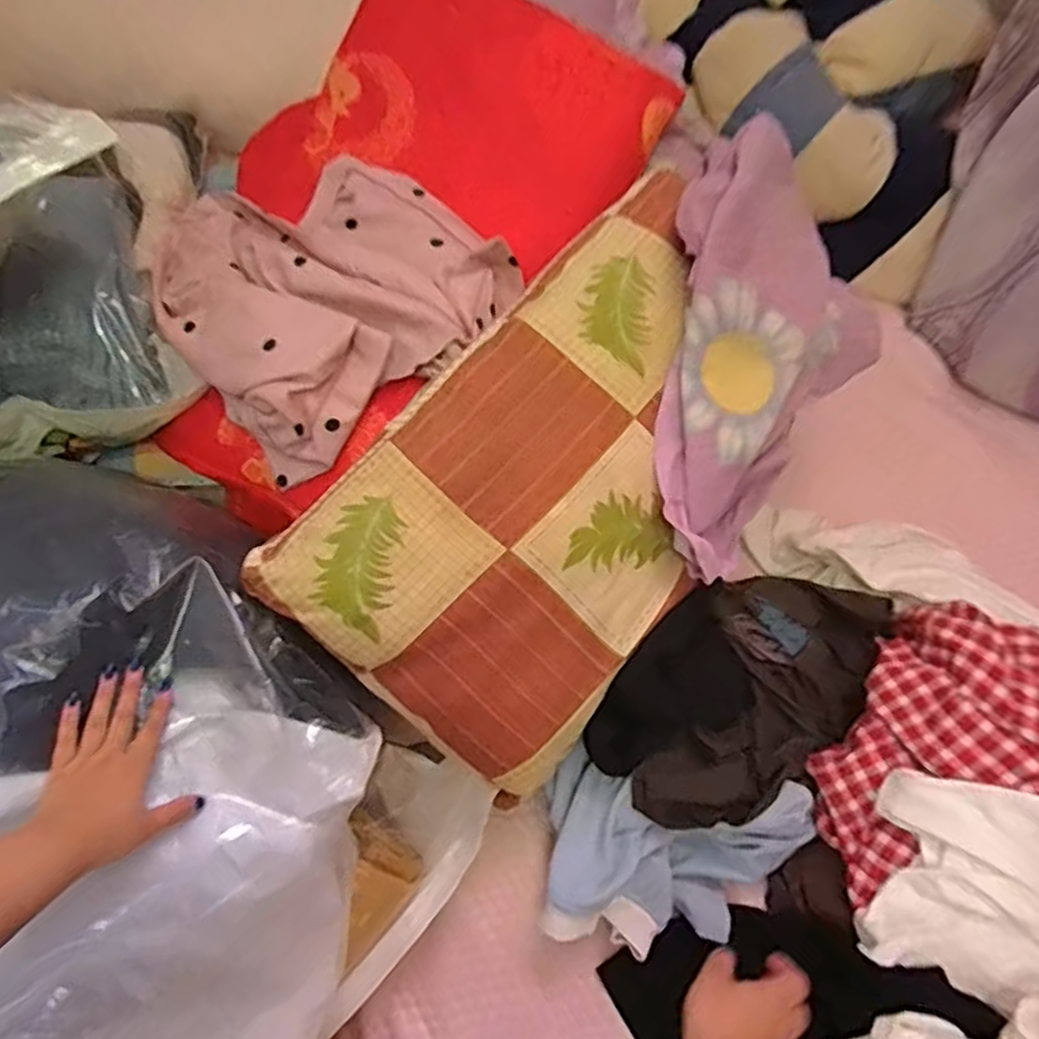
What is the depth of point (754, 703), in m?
0.661
